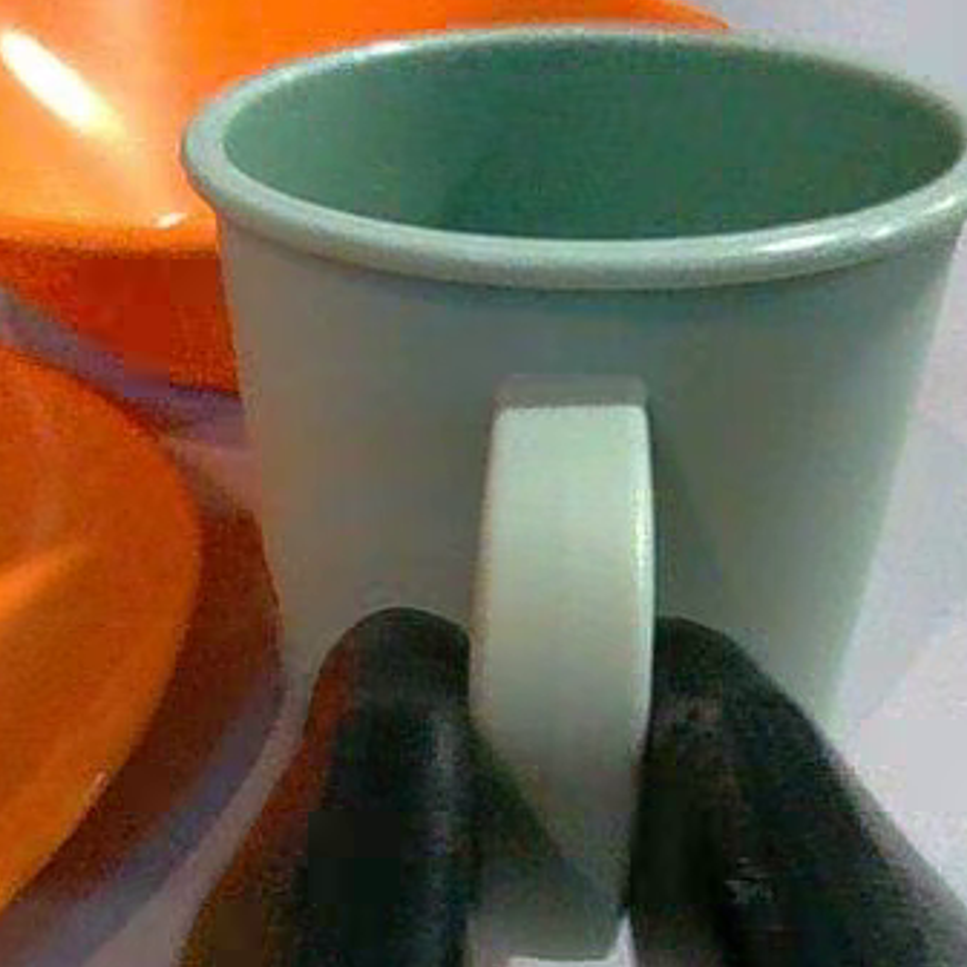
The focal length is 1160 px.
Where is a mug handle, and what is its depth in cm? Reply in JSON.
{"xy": [565, 602], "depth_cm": 7.7}
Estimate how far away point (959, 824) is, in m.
0.142
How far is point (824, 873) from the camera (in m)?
0.064
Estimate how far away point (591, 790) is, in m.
0.078
